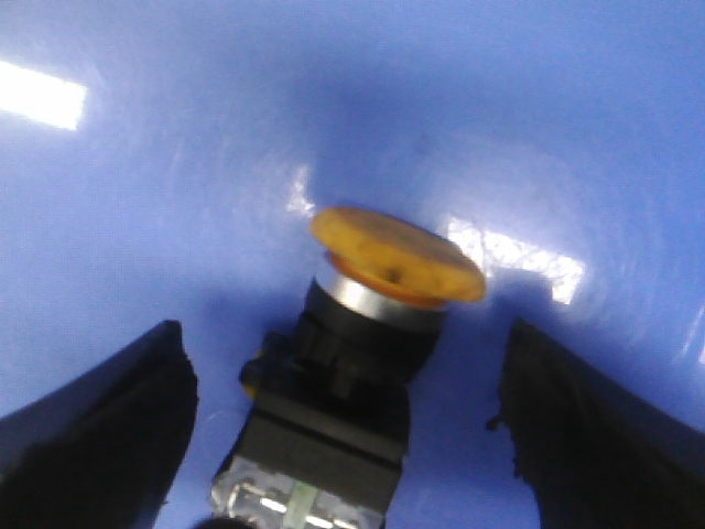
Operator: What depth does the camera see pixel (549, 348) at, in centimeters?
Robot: About 10.2 cm.
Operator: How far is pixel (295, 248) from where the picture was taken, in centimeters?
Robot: About 14.2 cm.
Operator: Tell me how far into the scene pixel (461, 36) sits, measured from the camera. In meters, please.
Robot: About 0.135 m.
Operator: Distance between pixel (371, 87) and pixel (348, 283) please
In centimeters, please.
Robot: About 5.7 cm.
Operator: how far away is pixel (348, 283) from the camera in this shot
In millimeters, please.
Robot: About 108 mm.
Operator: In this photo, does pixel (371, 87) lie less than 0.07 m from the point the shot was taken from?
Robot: No.
